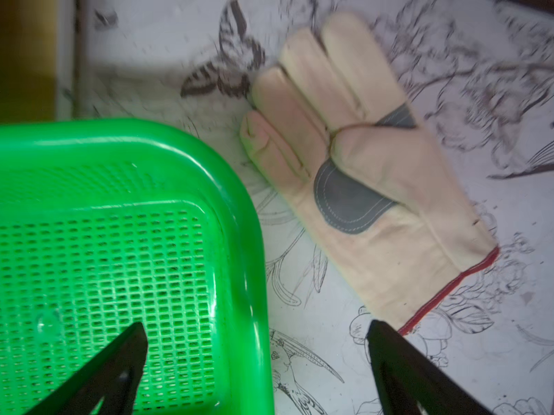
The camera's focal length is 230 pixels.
how about the work glove located at (363,173), is it farther than 130 millimetres from the camera
Answer yes or no.
=> Yes
how about the surface at (510,17), is it farther than 100 millimetres from the camera
Answer yes or no.
=> Yes
how about the surface at (35,269), is it farther than 100 millimetres from the camera
Answer yes or no.
=> Yes
how about the surface at (6,209), is it farther than 100 millimetres from the camera
Answer yes or no.
=> Yes
how about the surface at (327,367), is it farther than 500 millimetres from the camera
Answer yes or no.
=> No
